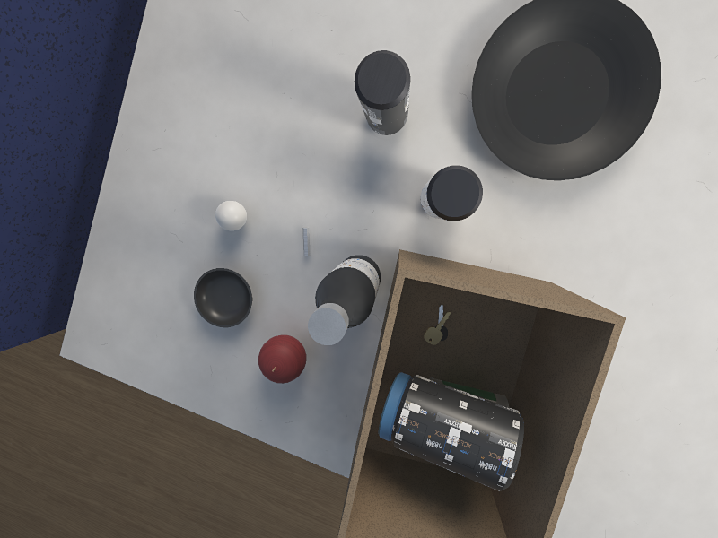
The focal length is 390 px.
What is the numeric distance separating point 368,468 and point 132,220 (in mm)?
477

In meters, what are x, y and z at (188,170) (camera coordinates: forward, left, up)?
(0.530, 0.234, 0.135)

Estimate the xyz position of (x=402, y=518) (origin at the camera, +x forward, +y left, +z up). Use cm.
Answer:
(44.5, -5.0, -28.9)

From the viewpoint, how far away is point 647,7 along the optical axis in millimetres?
443

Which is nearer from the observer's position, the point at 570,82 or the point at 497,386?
the point at 570,82

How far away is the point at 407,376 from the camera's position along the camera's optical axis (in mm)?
442

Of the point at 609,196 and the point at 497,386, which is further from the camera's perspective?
the point at 497,386

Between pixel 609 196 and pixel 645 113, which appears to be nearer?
pixel 645 113

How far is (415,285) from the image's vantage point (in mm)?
517

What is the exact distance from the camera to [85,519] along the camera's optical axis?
159.0 cm

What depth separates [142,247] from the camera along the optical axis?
0.554m

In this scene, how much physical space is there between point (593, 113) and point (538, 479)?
42.2 centimetres

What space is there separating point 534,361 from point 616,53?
37.4cm

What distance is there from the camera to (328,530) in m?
1.473

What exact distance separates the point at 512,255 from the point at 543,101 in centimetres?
19.0

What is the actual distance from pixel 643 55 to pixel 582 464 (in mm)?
519

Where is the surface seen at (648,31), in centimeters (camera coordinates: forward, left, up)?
(42.5, -31.9, 26.2)

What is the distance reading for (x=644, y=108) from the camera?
0.440m

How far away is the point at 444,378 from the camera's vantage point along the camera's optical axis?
0.532 meters

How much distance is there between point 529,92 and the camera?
466 millimetres

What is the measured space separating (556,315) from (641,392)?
0.621ft
